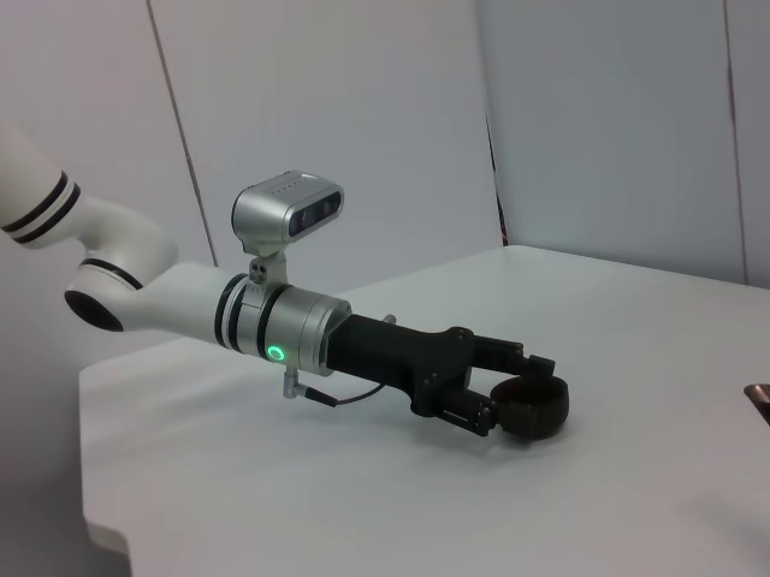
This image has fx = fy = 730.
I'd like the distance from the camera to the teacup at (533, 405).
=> Roughly 0.47 metres
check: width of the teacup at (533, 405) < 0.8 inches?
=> No
